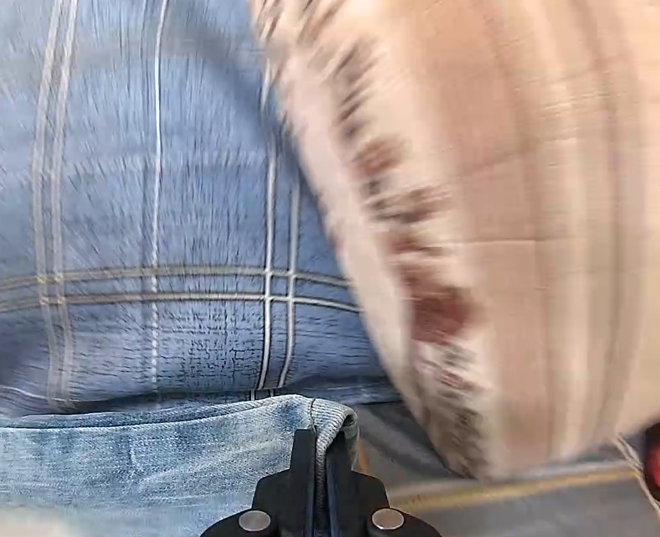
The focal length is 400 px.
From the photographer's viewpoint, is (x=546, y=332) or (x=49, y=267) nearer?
(x=546, y=332)

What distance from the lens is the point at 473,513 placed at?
203 millimetres

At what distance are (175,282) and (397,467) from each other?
0.18m

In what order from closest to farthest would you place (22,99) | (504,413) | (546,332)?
(546,332)
(504,413)
(22,99)

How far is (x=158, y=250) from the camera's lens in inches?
8.65

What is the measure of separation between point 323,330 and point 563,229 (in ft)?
0.54

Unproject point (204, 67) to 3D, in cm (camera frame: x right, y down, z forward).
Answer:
(-7.1, -12.1, 20.6)

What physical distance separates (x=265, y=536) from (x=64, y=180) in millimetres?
227

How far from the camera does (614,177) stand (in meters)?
0.10

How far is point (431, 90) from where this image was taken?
0.330 feet

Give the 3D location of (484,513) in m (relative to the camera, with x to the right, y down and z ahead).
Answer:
(0.101, 0.149, 0.203)

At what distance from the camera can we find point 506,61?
9.1 centimetres

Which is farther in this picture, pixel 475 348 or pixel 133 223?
pixel 133 223

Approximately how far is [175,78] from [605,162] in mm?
216

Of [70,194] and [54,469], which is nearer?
[54,469]

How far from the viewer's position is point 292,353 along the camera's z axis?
24.6 centimetres

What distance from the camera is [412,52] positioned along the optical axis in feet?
0.32

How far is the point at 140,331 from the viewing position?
0.23 m

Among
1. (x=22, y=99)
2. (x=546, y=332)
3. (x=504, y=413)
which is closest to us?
(x=546, y=332)

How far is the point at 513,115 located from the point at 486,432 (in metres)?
0.14

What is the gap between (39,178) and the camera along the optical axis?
19.5 cm

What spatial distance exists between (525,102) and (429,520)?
0.729 feet

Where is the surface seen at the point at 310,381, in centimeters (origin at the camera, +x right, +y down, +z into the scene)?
(-1.3, 7.6, 26.1)
